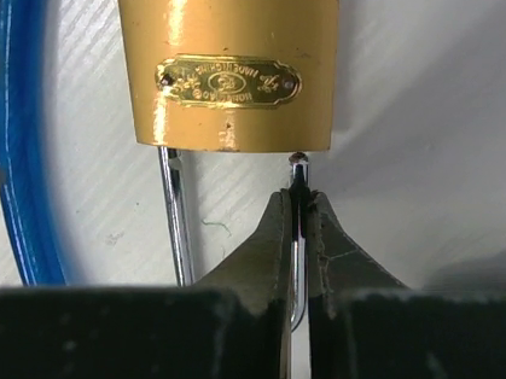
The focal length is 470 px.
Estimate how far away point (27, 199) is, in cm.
15.1
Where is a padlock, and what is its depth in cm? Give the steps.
Pixel: (231, 64)
Opposite edges: (127, 63), (334, 71)
Size in the image = sqrt((334 - 127)^2 + (71 - 63)^2) = 207 px
Real size ≈ 5.6 cm
Depth = focal length * real size / size in the image = 470 * 5.6 / 207 = 12.7 cm
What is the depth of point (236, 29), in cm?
11.6
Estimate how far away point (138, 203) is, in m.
0.160
